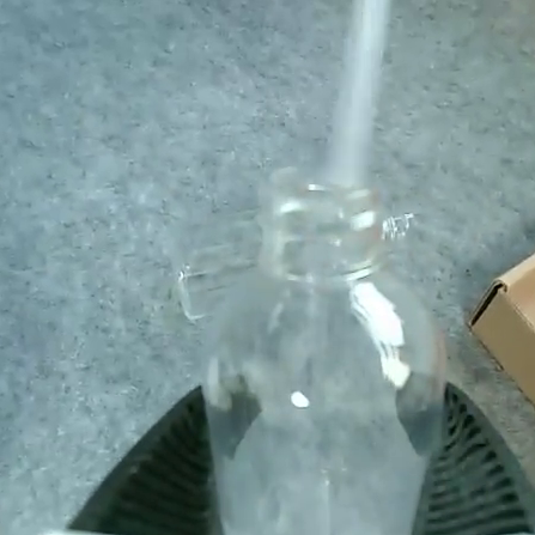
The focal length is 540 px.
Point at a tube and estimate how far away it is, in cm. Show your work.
Position in the image: (358, 78)
Edge pixels: (341, 85), (379, 91)
Apparent size = √((379 - 341)² + (91 - 85)²) = 38 px
Real size ≈ 2.3 cm
Distance = focal length × real size / apparent size = 540 × 2.3 / 38 = 32.7 cm
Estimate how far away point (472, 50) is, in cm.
36.3
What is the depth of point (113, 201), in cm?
26.6
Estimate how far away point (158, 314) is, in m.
0.239
